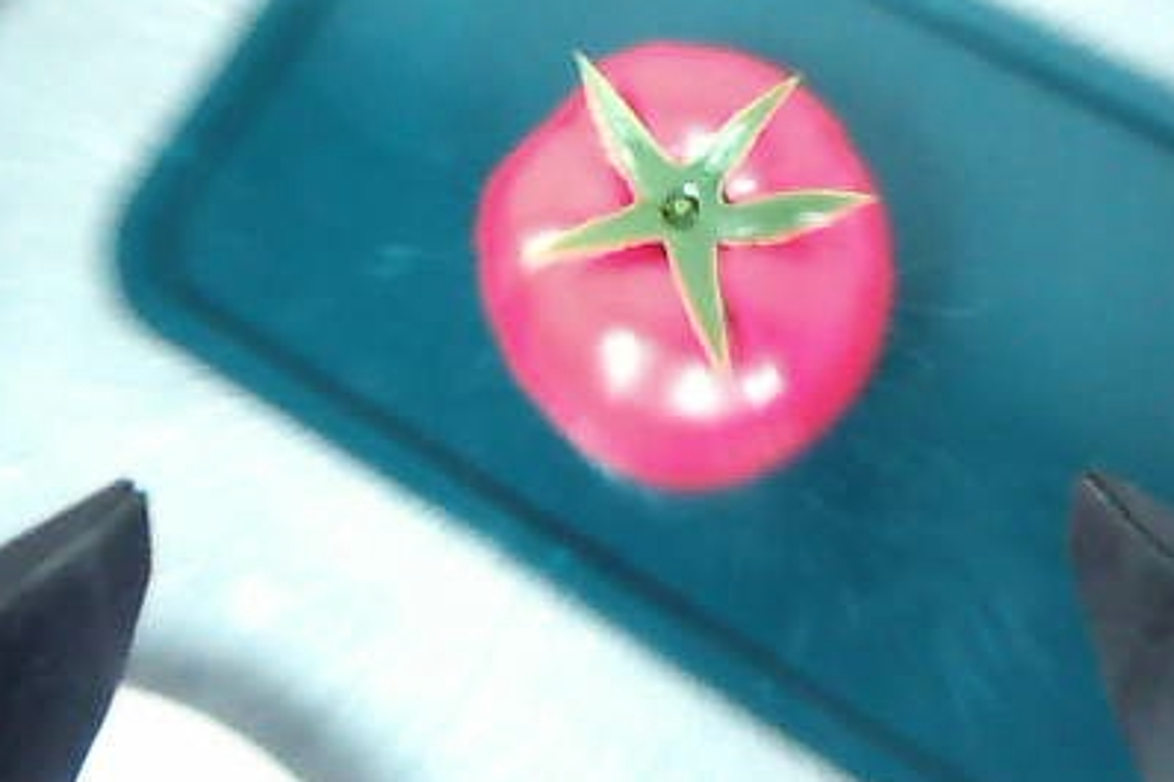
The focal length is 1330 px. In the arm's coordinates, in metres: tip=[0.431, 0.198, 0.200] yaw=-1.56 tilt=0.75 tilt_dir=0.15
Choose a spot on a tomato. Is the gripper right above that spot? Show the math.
Tomato: at (682, 264)
Spot straight below the gripper: (704, 624)
Offset right in the image ≈ 0.001 m
Offset up in the image ≈ 0.053 m
Image right, in the arm's axes = (cos(yaw), sin(yaw)) = (cos(-1.56), sin(-1.56)) = (0.011, -1.000)
Image up, in the arm's axes = (-sin(yaw), cos(yaw)) = (1.000, 0.011)
Move = offset right · image right + offset up · image up = 0.001 · (0.011, -1.000) + 0.053 · (1.000, 0.011) = (0.053, 0.000) m
Goal = tip + move = (0.431, 0.198) + (0.053, 0.000) = (0.484, 0.198) m
Length of the move = √(0.053² + 0.000²) = 0.053 m
Lined up (within 0.02 m)? 0.053 ≥ 0.02, so no
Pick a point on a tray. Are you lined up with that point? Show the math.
Tray: at (1119, 385)
Spot straight below the gripper: (704, 624)
Offset right in the image ≈ 0.088 m
Offset up in the image ≈ 0.048 m
Image right, in the arm's axes = (cos(yaw), sin(yaw)) = (cos(-1.56), sin(-1.56)) = (0.011, -1.000)
Image up, in the arm's axes = (-sin(yaw), cos(yaw)) = (1.000, 0.011)
Move = offset right · image right + offset up · image up = 0.088 · (0.011, -1.000) + 0.048 · (1.000, 0.011) = (0.049, -0.087) m
Goal = tip + move = (0.431, 0.198) + (0.049, -0.087) = (0.480, 0.111) m
Length of the move = √(0.049² + (-0.087)²) = 0.100 m
Lined up (within 0.02 m)? 0.100 ≥ 0.02, so no
